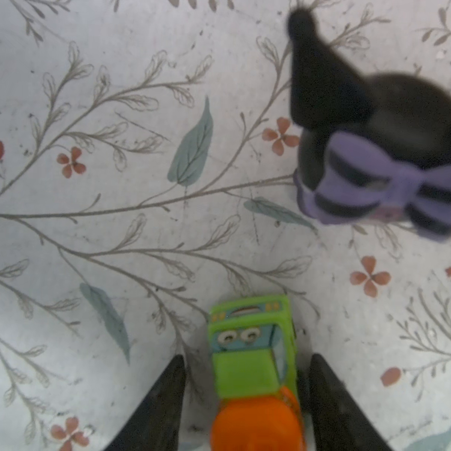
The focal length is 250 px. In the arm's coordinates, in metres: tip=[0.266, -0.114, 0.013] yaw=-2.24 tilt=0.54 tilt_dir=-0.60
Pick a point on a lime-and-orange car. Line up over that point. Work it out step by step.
Lime-and-orange car: at (251, 332)
Going straight down, the gripper lands at: (243, 372)
Gap right in the image ~ 0.003 m
Gap up in the image ~ 0.019 m
Image right, in the arm's axes = (cos(yaw), sin(yaw)) = (cos(-2.24), sin(-2.24)) = (-0.620, -0.784)
Image up, in the arm's axes = (-sin(yaw), cos(yaw)) = (0.784, -0.620)
Move = gap right * image right + gap up * image up = 0.003 * (-0.620, -0.784) + 0.019 * (0.784, -0.620) = (0.013, -0.014) m
Goal = tip + move = (0.266, -0.114) + (0.013, -0.014) = (0.279, -0.128) m
Distance to move = sqrt(0.013**2 + (-0.014)**2) = 0.019 m
Lined up before the move (within 0.02 m)? 0.019 < 0.02, so yes
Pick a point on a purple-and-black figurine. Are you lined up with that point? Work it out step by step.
Purple-and-black figurine: at (366, 173)
Going straight down, the gripper lands at: (243, 372)
Gap right in the image ~ 0.024 m
Gap up in the image ~ 0.056 m
Image right, in the arm's axes = (cos(yaw), sin(yaw)) = (cos(-2.24), sin(-2.24)) = (-0.620, -0.784)
Image up, in the arm's axes = (-sin(yaw), cos(yaw)) = (0.784, -0.620)
Move = gap right * image right + gap up * image up = 0.024 * (-0.620, -0.784) + 0.056 * (0.784, -0.620) = (0.029, -0.054) m
Goal = tip + move = (0.266, -0.114) + (0.029, -0.054) = (0.295, -0.168) m
Distance to move = sqrt(0.029**2 + (-0.054)**2) = 0.061 m
Lined up (within 0.02 m)? 0.061 >= 0.02, so no
